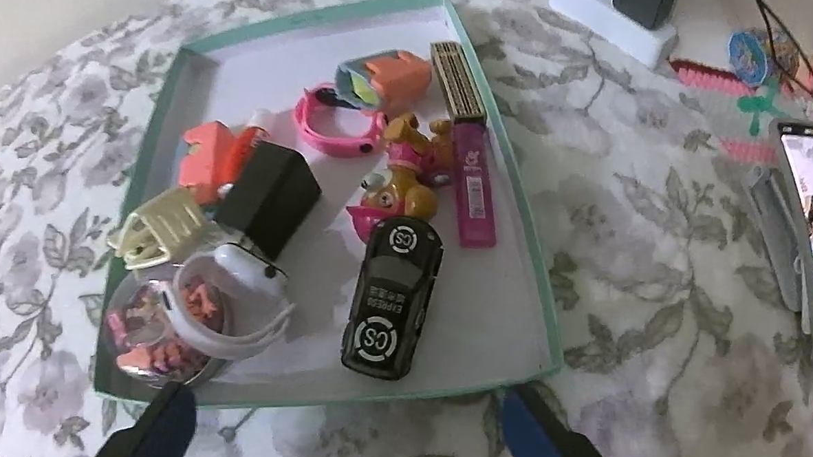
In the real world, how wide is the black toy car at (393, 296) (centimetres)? 3.2 centimeters
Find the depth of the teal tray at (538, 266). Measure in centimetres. 18.4 centimeters
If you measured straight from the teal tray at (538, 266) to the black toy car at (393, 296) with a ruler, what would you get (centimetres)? 7.3 centimeters
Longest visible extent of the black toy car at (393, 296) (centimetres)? 7.2 centimeters
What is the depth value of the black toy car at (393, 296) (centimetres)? 17.2 centimeters
